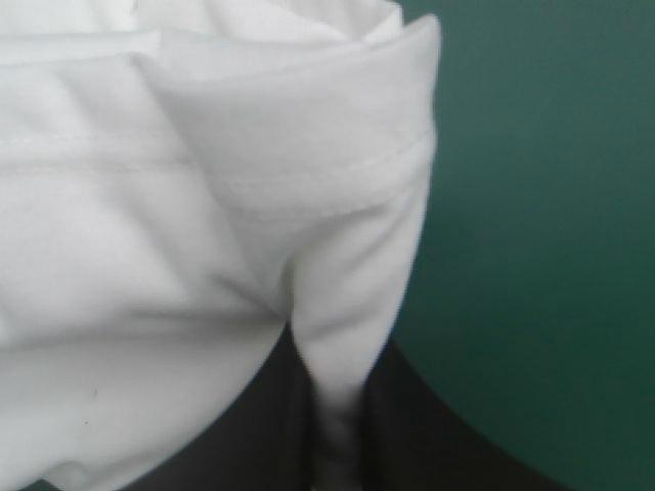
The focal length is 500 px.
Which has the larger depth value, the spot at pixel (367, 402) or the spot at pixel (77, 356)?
The spot at pixel (77, 356)
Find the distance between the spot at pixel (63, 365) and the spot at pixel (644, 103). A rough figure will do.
Approx. 195 millimeters
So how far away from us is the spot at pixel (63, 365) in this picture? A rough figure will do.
Approx. 148 millimeters
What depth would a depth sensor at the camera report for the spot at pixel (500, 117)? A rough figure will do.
Approx. 163 millimeters
